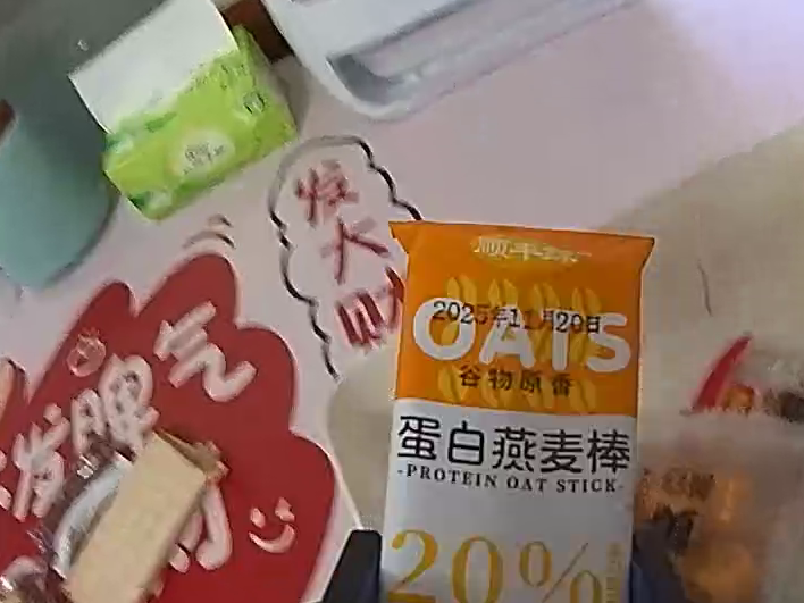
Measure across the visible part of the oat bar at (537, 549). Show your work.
Real size ≈ 3.9 cm
Edge pixels: (383, 544), (629, 552)
Size in the image = √((629 - 383)² + (552 - 544)²) = 246 px
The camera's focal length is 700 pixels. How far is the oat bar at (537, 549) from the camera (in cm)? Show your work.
Distance = focal length × real size / size in the image = 700 × 3.9 / 246 = 11.1 cm
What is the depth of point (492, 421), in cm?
11.3
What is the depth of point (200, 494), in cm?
34.2
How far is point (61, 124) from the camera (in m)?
0.462
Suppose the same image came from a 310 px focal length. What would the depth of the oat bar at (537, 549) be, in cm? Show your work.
Distance = focal length × real size / size in the image = 310 × 3.9 / 246 = 4.9 cm
